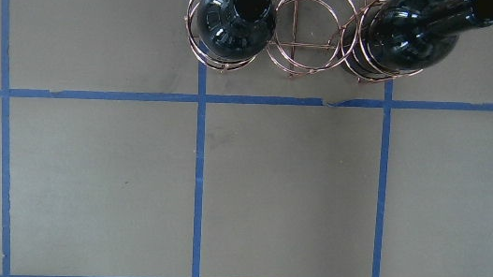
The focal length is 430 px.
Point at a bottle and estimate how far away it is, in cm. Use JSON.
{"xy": [237, 10], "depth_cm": 28.9}
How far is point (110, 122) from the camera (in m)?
0.543
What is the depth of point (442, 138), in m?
0.556
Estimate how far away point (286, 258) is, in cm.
56.5
